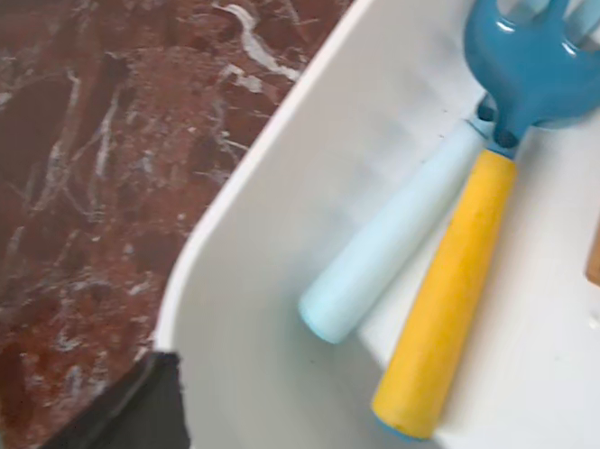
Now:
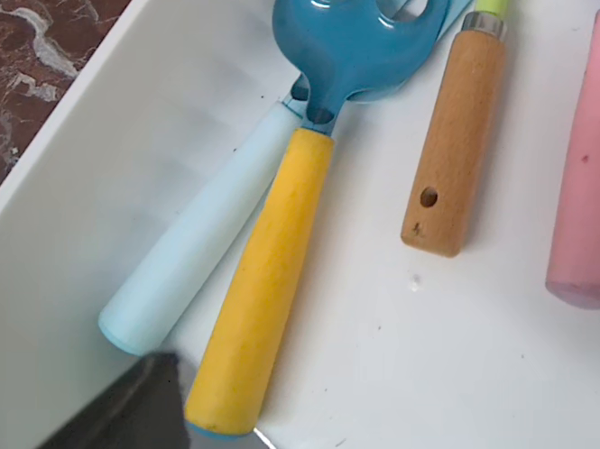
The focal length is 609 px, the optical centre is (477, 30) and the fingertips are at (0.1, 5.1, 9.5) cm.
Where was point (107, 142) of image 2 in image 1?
[315, 144]
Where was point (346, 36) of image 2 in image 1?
[530, 60]
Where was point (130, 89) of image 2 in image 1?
[336, 97]
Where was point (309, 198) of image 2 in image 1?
[493, 219]
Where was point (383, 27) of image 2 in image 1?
[568, 54]
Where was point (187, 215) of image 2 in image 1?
[377, 219]
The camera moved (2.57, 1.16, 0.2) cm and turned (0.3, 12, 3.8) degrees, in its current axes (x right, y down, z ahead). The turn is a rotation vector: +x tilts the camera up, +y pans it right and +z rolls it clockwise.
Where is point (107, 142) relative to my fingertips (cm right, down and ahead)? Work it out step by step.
Match in image 1: (315, 144)
Lens distortion: small
Without the rotation = (315, 144) rotated by (-0.3, -12, -3.8) degrees = (177, 173)
Shift in x = 177 - 107 = 70 px
Pixels from centre = 177 - 477 = -300 px
Depth = (focal length * move right - pixels from centre * move ahead) / shift = (609 * 2.57 - (-300) * 0.2) / 70 = (1565.13 - (-60)) / 70 = 1625.13 / 70 = 23.2 cm
Right of the camera ~ -14.0 cm
Down from the camera ~ 4.0 cm
From the fingertips = (right, down, depth) - fingertips = (-14.0, 4.0, 23.2) - (0.1, 5.1, 9.5) = (-14.1, -1.1, 13.7) cm
Between the fingers? no
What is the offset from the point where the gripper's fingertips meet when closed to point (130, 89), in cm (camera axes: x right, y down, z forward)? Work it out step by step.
Match in image 1: (336, 97)
Lens distortion: small
Without the rotation = (336, 97) rotated by (-0.3, -12, -3.8) degrees = (198, 120)
Shift in x = 198 - 130 = 68 px
Pixels from centre = 198 - 477 = -279 px
Depth = (focal length * move right - pixels from centre * move ahead) / shift = (609 * 2.57 - (-279) * 0.2) / 68 = (1565.13 - (-55.8)) / 68 = 1620.93 / 68 = 23.8 cm
Right of the camera = (x - centre x) * depth / focal length = (130 - 477) * 23.8 / 609 = -13.6 cm
Down from the camera = (y - centre y) * depth / focal length = (89 - 30) * 23.8 / 609 = 2.3 cm
From the fingertips = (right, down, depth) - fingertips = (-13.6, 2.3, 23.8) - (0.1, 5.1, 9.5) = (-13.7, -2.8, 14.3) cm
Between the fingers? no
